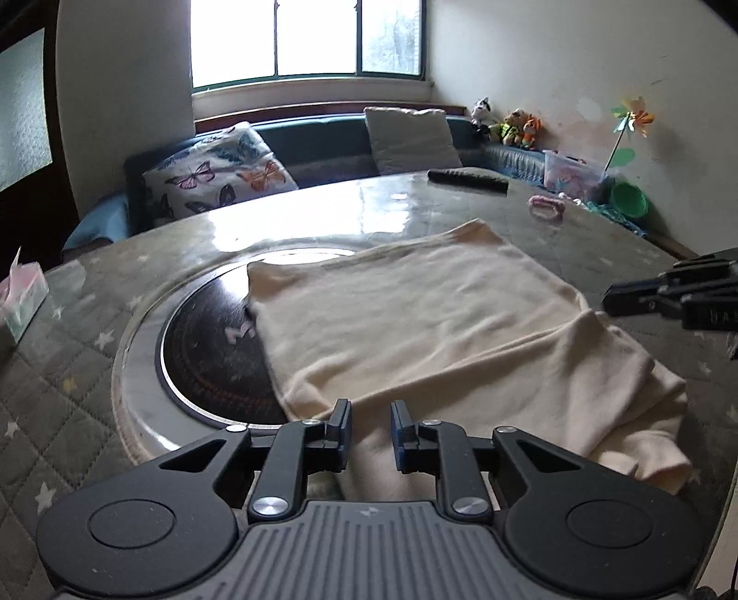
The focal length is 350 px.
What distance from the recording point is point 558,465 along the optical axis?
73 mm

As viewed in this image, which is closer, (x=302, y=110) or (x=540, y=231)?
(x=540, y=231)

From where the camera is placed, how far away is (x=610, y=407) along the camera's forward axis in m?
0.178

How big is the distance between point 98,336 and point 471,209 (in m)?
0.515

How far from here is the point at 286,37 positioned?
6.111ft

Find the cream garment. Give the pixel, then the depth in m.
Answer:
(429, 323), 0.266 m

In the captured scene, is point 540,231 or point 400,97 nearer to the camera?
point 540,231

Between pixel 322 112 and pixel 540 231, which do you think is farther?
pixel 322 112

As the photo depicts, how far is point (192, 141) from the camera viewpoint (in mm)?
1371

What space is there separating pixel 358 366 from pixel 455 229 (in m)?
0.235

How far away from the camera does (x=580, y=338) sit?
0.222 meters

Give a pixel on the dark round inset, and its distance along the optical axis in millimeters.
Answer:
(208, 351), 247 millimeters

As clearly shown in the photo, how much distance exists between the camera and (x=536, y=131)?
1.876 metres

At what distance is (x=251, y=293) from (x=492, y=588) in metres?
0.286

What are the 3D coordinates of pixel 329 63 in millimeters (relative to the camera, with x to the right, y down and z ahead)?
(-325, -2062, 2142)

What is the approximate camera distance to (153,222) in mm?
1267

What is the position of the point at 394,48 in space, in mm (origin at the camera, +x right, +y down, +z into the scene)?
(208, -2377, 2268)

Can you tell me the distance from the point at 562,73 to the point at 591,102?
280 mm

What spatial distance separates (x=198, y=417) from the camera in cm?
19.7
